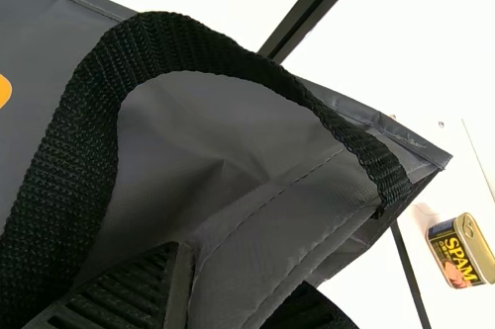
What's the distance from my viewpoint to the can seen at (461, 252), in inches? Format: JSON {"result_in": 19.5}
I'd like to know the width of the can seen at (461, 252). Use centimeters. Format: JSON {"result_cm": 7.0}
